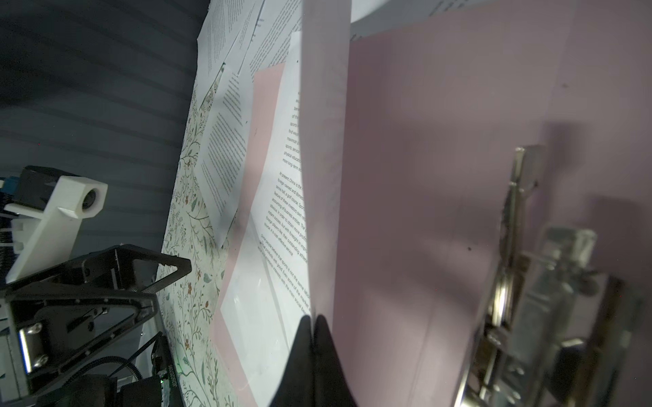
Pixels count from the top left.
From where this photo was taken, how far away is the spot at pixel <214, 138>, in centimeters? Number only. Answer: 37.9
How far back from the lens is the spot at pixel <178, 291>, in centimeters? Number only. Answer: 42.3
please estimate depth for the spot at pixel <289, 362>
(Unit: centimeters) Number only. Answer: 7.0
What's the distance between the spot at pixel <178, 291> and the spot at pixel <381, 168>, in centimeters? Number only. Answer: 44.5
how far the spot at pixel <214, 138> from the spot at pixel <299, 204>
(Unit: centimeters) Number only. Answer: 25.3
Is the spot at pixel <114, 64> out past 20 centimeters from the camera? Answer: yes
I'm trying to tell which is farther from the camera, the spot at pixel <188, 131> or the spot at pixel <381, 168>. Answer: spot at pixel <188, 131>
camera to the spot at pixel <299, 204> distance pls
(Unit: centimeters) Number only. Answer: 20.2
